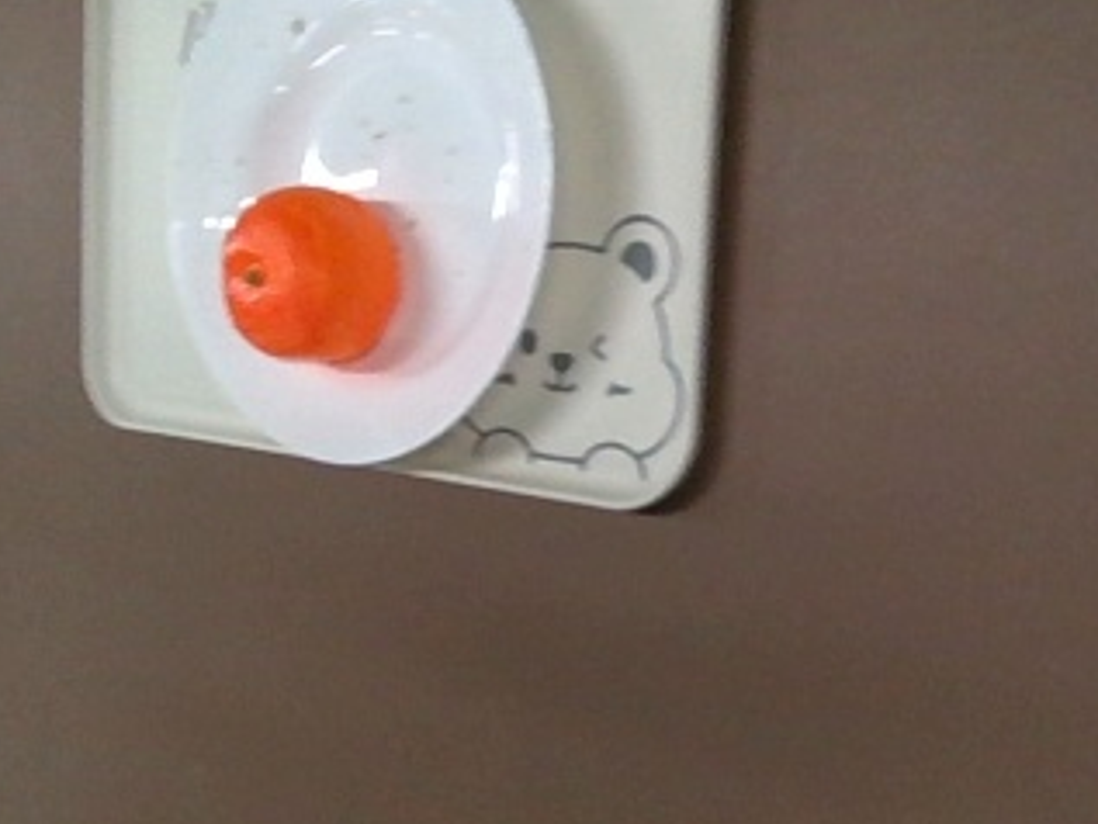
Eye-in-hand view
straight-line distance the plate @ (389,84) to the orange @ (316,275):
9.2 cm.
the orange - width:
7.4 cm.
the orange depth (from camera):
54.1 cm.
